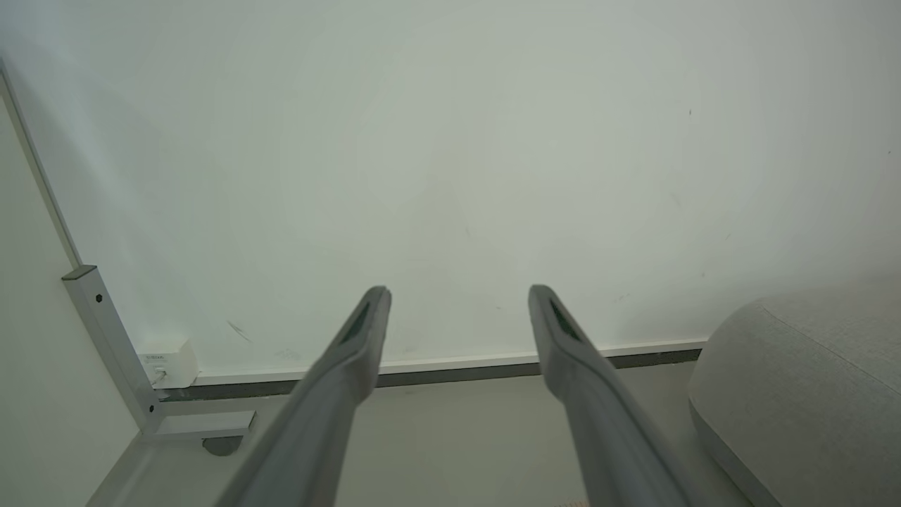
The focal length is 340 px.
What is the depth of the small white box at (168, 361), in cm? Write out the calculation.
Actual size: about 10.2 cm
Endpoints: (163, 339), (174, 387)
Apparent size = sqrt((174 - 163)^2 + (387 - 339)^2) = 49 px
Depth = focal length * actual size / apparent size = 340 * 10.2 / 49 = 70.8 cm
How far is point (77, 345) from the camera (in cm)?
47.6
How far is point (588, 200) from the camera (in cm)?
68.2
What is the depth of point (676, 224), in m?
0.73
